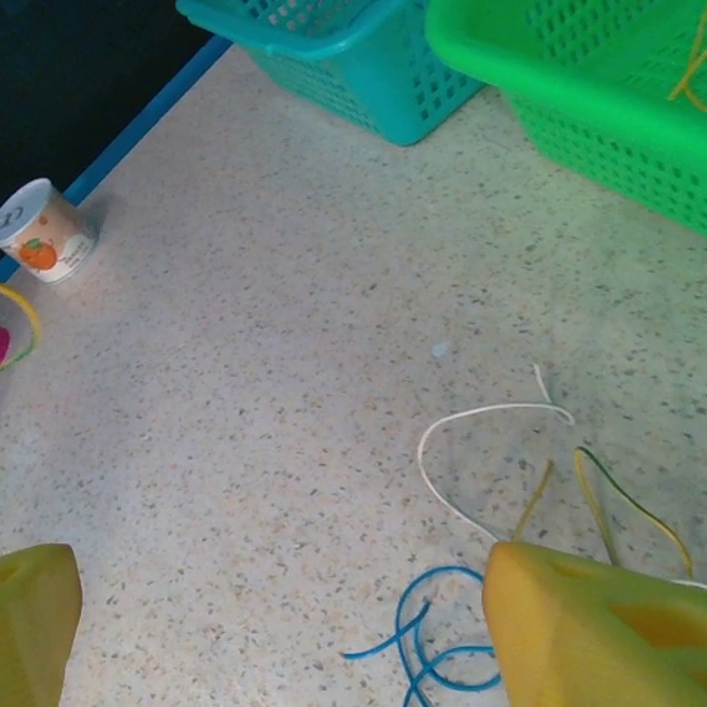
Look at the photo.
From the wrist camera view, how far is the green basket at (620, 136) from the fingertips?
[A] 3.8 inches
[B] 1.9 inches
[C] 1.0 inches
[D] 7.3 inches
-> [D]
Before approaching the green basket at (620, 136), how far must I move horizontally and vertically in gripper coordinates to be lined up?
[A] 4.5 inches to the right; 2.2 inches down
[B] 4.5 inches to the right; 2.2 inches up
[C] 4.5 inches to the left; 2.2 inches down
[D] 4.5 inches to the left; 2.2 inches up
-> [B]
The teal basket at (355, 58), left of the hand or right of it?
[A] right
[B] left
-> [A]
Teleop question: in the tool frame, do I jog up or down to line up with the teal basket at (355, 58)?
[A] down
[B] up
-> [B]
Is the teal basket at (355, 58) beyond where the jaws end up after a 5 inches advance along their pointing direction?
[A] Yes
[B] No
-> [A]
